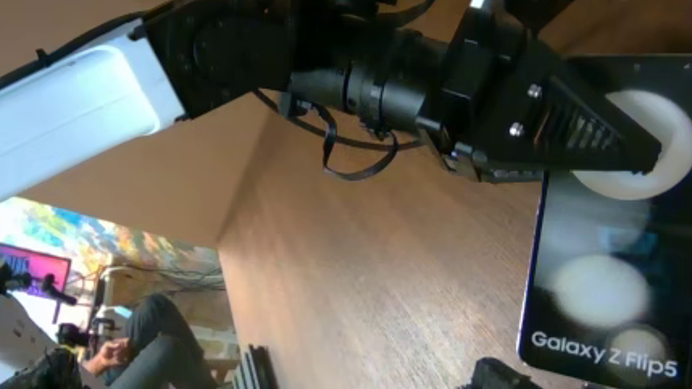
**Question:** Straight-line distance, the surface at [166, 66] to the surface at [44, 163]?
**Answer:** 8.8 cm

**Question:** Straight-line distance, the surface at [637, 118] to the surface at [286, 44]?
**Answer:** 18.9 cm

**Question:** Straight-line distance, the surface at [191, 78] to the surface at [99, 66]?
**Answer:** 4.8 cm

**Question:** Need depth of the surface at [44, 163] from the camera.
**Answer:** 27.0 cm

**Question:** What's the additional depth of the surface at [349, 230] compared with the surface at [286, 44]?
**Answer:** 27.7 cm

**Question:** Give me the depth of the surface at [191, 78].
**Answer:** 27.2 cm

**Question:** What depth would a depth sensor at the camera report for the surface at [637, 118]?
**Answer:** 29.3 cm

